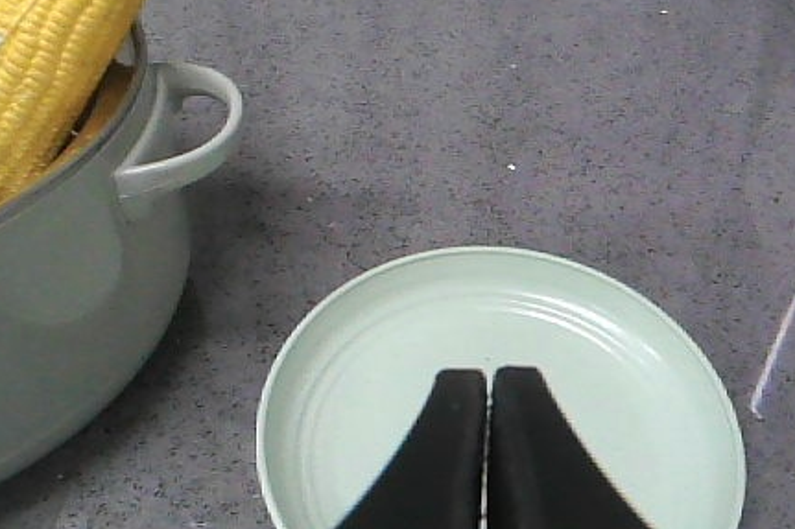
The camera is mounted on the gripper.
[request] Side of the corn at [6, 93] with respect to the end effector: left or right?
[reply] left
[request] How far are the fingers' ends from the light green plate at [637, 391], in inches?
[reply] 11.9 inches
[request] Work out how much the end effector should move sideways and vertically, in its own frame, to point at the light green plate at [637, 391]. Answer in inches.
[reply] right 2.6 inches / down 6.0 inches
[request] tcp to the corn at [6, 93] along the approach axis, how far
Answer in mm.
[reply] 220 millimetres
